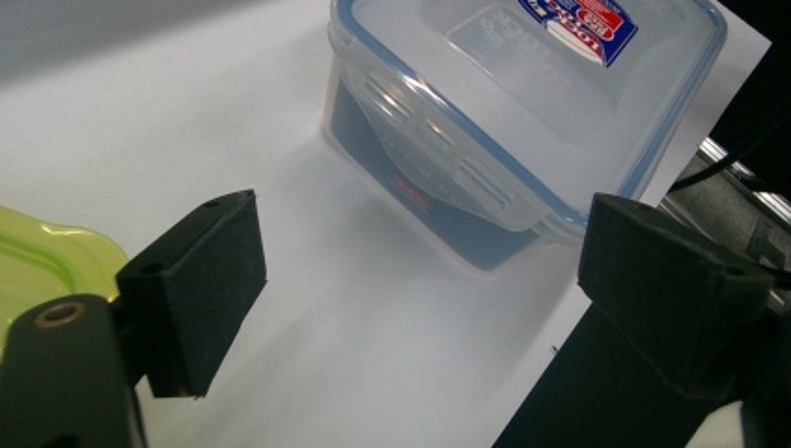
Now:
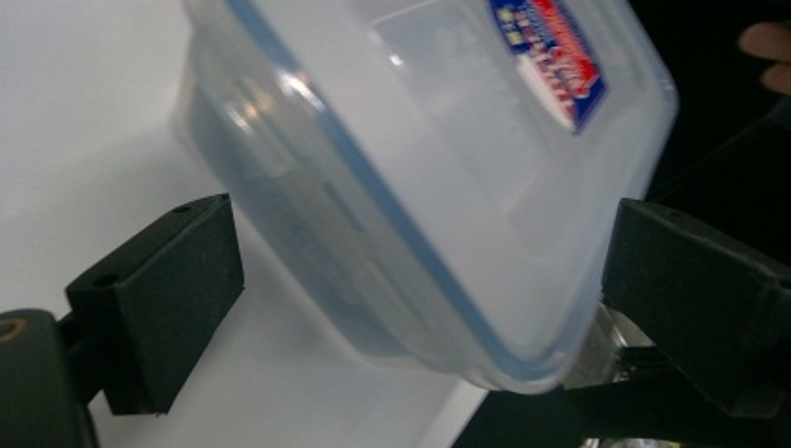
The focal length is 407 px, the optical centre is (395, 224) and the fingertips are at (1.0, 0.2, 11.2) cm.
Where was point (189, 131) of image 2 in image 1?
[332, 131]
